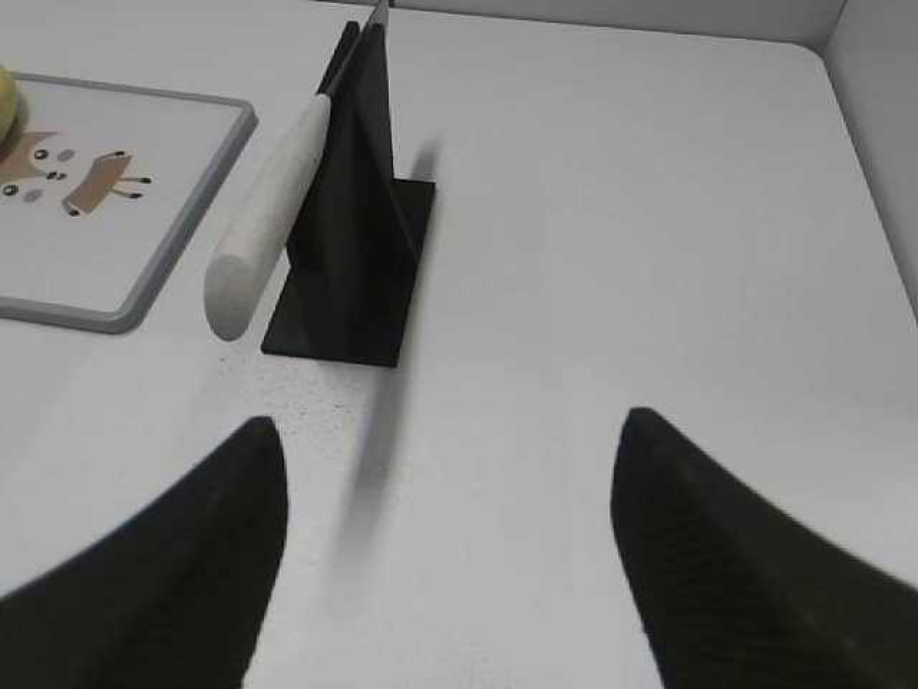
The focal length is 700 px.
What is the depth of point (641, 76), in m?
0.588
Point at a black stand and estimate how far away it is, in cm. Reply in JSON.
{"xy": [355, 244], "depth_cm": 39.0}
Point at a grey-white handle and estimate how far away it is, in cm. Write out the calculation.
Location: (244, 261)
Endpoints: (242, 202), (292, 225)
Apparent span = sqrt((292 - 242)^2 + (225 - 202)^2) = 55 px
Physical span ≈ 2.0 cm
Depth = focal length * physical span / apparent span = 700 * 2.0 / 55 = 25.5 cm
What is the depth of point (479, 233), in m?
0.469
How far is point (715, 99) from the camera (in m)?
0.570
